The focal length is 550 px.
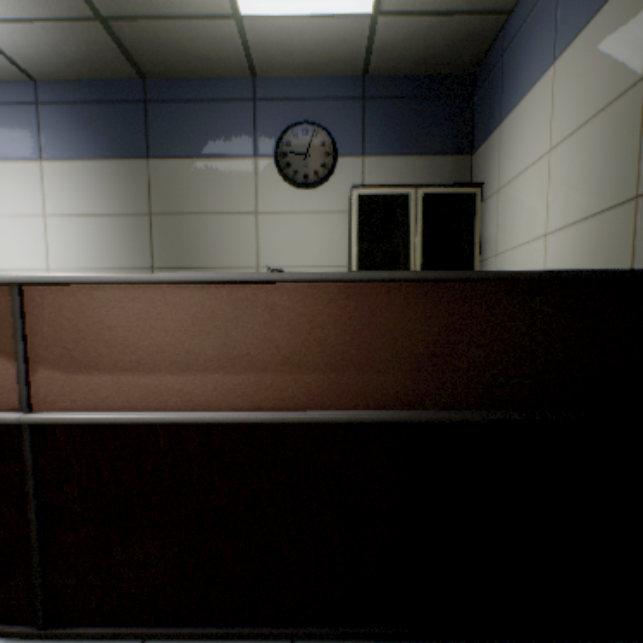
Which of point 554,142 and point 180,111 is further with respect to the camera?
point 180,111

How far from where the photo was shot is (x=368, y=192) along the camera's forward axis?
483 centimetres

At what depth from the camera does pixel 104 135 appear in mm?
5393

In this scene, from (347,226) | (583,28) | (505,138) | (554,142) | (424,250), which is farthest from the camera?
(347,226)

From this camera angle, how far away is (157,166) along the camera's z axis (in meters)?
5.39

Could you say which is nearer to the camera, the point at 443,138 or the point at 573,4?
the point at 573,4

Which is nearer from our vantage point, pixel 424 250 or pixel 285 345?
pixel 285 345

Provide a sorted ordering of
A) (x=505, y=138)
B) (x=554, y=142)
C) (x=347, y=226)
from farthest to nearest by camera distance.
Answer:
(x=347, y=226) → (x=505, y=138) → (x=554, y=142)

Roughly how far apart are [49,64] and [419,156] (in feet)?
10.9

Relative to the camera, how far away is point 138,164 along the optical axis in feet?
17.7

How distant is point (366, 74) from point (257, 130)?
1.10 meters

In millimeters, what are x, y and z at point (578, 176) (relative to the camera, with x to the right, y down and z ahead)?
(1393, -757, 3171)

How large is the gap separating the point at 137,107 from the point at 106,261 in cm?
142

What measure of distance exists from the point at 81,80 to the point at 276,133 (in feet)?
6.00

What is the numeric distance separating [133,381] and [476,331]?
1.09 m

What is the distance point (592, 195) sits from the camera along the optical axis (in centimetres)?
300

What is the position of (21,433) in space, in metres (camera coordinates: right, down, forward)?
(-0.97, 0.37, 1.73)

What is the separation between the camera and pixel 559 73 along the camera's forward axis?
3506 mm

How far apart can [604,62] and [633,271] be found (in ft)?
5.83

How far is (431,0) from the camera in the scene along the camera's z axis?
4230mm

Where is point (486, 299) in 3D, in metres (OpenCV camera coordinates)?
(0.51, -0.06, 1.73)

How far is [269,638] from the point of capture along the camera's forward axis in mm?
1683

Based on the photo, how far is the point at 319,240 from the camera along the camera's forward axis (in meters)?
5.37
